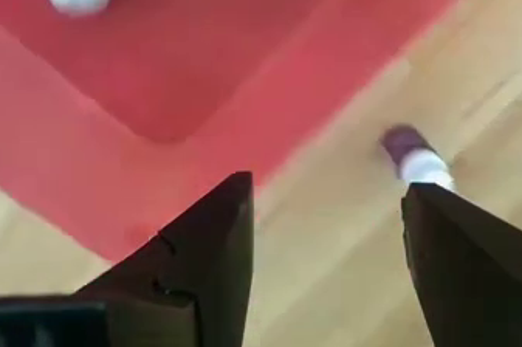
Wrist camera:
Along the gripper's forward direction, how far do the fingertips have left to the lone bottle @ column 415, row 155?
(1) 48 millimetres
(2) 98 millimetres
2
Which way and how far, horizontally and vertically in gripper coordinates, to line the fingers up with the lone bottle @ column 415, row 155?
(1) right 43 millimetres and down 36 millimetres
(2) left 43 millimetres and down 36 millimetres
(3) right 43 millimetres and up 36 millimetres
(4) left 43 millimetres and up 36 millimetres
1
